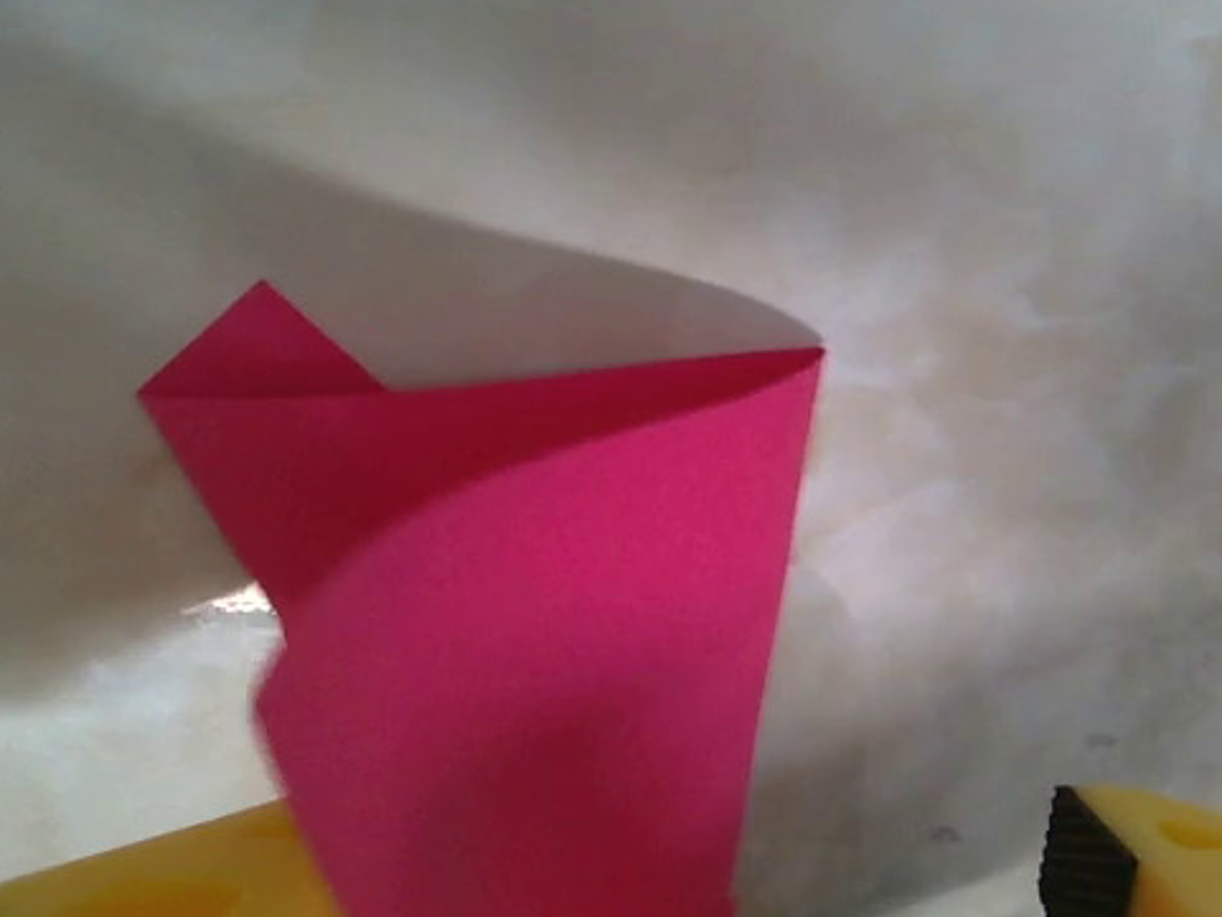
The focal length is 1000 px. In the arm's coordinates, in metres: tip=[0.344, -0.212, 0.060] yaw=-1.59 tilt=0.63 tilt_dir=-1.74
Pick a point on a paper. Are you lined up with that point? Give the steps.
Paper: pixel (407, 524)
Going straight down, the gripper lands at: (538, 589)
Error right in the picture ~ -0.020 m
Error up in the picture ~ 0.028 m
Picture right, in the arm's axes = (cos(yaw), sin(yaw)) = (cos(-1.59), sin(-1.59)) = (-0.019, -1.000)
Picture up, in the arm's axes = (-sin(yaw), cos(yaw)) = (1.000, -0.019)
Move = error right * picture right + error up * picture up = -0.020 * (-0.019, -1.000) + 0.028 * (1.000, -0.019) = (0.028, 0.019) m
Target = tip + move = (0.344, -0.212) + (0.028, 0.019) = (0.372, -0.193) m
Length of the move = sqrt(0.028**2 + 0.019**2) = 0.034 m
Lined up (within 0.02 m)? 0.034 >= 0.02, so no
